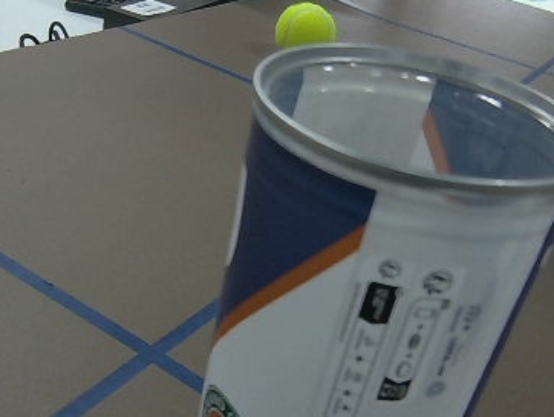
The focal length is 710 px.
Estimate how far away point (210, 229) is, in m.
0.501
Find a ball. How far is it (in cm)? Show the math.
Position in the image: (306, 22)
Edge pixels: (275, 27), (333, 20)
Size in the image = √((333 − 275)² + (27 − 20)²) = 58 px
Actual size ≈ 6.6 cm
Depth = focal length × actual size / size in the image = 710 × 6.6 / 58 = 80.8 cm
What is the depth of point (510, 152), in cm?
17.5
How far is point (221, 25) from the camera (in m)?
0.902
